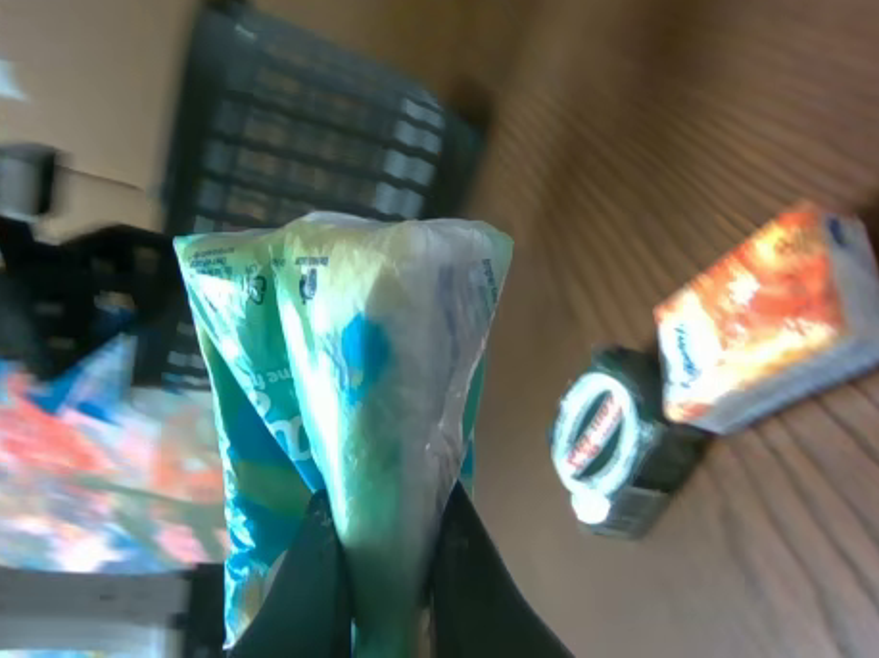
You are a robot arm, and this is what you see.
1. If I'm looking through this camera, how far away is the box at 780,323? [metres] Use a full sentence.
Looking through the camera, the box at 780,323 is about 0.190 metres away.
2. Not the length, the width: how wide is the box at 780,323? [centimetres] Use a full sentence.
The width across the box at 780,323 works out to 7.5 centimetres.
